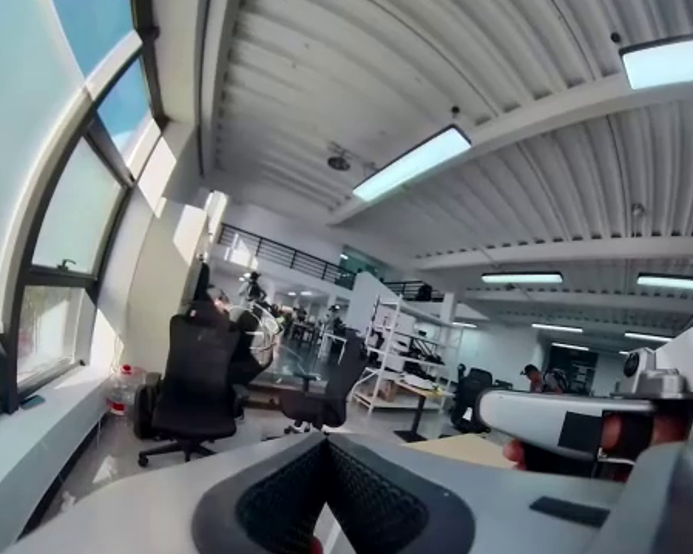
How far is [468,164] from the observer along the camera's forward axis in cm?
189.5

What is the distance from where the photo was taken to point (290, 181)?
2820mm

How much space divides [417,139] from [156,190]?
210.0 centimetres

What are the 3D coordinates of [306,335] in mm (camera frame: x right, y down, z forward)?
(-841, 1230, 4752)

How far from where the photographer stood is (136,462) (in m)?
0.80

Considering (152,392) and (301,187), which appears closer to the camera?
(152,392)

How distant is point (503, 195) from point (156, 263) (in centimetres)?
307.6

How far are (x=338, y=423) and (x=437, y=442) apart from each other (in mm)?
907

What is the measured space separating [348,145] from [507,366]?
495.6 cm

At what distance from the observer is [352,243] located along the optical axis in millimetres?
3562

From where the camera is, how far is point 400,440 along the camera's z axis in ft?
7.81

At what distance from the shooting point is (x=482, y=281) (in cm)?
406.8

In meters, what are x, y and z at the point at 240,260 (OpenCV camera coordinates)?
(-2.442, -0.449, 5.111)

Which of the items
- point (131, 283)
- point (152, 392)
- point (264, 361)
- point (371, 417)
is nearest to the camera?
point (152, 392)

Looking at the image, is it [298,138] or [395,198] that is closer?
[298,138]

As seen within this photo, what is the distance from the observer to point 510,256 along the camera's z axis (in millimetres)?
2818

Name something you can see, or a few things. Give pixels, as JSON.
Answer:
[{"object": "ribbed white ceiling", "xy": [334, 67]}]

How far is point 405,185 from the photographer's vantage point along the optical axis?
2.09 m
